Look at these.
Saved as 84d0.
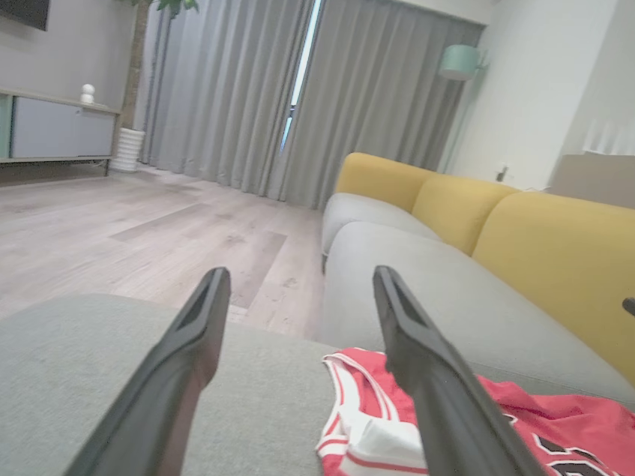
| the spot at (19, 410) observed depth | 24.5 centimeters |
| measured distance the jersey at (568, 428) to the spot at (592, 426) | 3.0 centimeters |
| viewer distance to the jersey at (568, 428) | 39.2 centimeters |
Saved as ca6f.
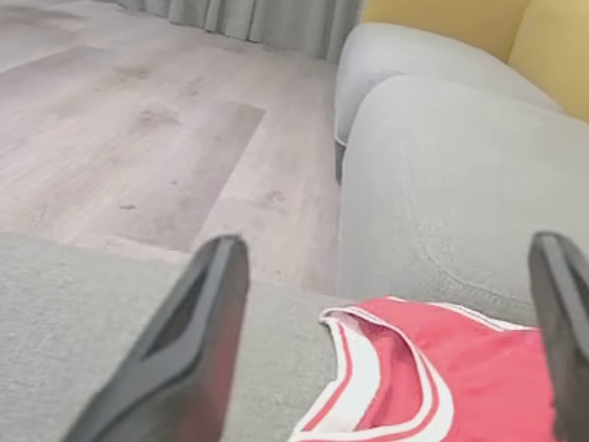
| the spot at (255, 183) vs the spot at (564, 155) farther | the spot at (255, 183) |
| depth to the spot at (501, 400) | 36.2 centimeters |
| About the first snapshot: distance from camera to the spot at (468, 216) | 179.3 centimeters |
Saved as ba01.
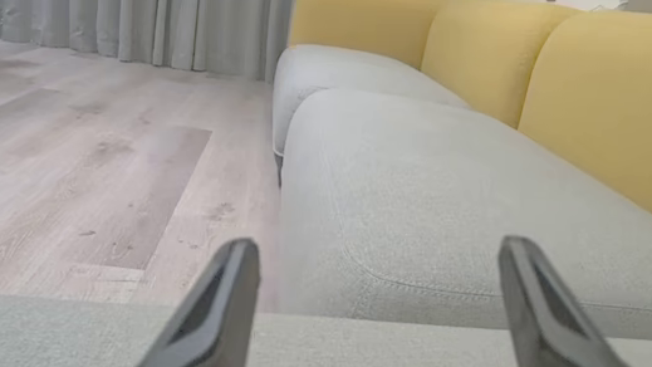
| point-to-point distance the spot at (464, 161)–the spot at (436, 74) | 157.7 centimeters |
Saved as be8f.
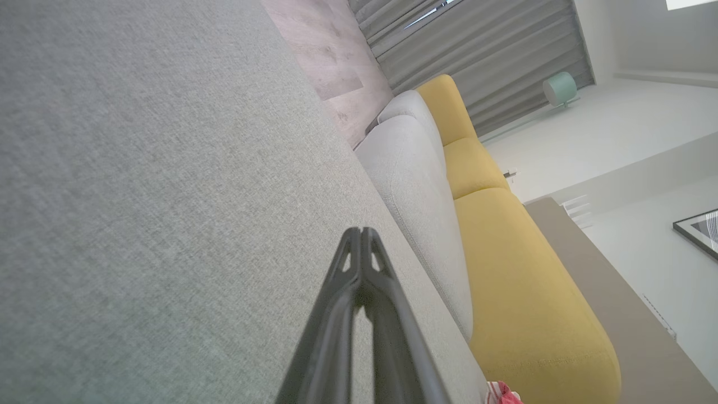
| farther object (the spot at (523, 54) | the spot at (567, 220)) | the spot at (523, 54) |
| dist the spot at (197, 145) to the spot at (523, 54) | 378.6 centimeters |
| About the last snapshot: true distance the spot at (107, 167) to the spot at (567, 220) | 188.2 centimeters |
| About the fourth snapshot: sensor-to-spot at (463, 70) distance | 313.2 centimeters |
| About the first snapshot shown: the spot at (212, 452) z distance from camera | 25.3 centimeters |
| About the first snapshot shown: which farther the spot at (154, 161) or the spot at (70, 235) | the spot at (154, 161) |
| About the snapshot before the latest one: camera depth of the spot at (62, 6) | 345.3 centimeters |
